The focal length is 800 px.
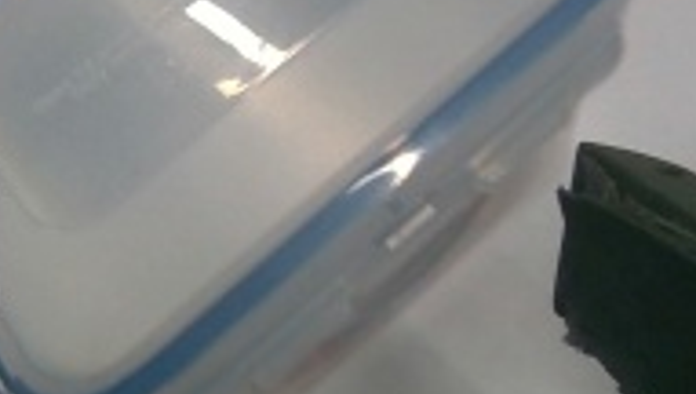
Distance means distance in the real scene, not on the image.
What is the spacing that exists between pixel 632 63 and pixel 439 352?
3.14 inches

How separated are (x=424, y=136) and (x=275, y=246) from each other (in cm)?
2.7

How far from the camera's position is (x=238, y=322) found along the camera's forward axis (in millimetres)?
108

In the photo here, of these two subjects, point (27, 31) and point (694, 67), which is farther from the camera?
point (694, 67)

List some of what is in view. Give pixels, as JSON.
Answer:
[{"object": "box", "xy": [165, 20]}]

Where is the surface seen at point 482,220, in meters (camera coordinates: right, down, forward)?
(0.028, 0.005, 0.180)

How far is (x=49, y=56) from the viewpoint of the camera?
13.1cm

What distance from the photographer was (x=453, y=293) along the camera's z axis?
0.17m

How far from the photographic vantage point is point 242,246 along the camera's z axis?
112mm

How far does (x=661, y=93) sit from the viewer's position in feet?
0.62

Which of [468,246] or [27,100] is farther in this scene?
[468,246]

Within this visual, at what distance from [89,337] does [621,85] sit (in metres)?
0.13

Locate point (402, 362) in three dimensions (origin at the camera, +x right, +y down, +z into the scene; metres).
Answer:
(0.010, 0.034, 0.170)

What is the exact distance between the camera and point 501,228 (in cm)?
17.9

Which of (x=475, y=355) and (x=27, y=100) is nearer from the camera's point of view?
(x=27, y=100)

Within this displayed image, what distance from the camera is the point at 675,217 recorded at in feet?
0.27

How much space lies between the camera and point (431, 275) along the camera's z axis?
177 millimetres

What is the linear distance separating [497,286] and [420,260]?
16 mm
